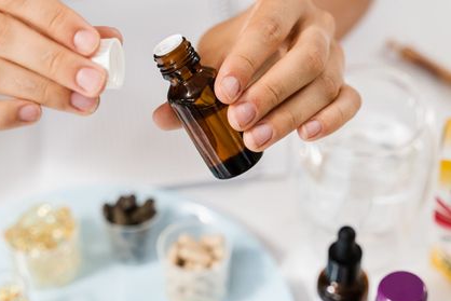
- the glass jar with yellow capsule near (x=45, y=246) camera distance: 71 centimetres.
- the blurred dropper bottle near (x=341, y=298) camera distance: 63 centimetres.
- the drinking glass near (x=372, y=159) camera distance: 71 centimetres.
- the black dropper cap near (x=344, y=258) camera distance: 62 centimetres.
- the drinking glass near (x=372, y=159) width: 8 centimetres.
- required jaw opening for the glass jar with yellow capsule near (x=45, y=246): 4 centimetres.
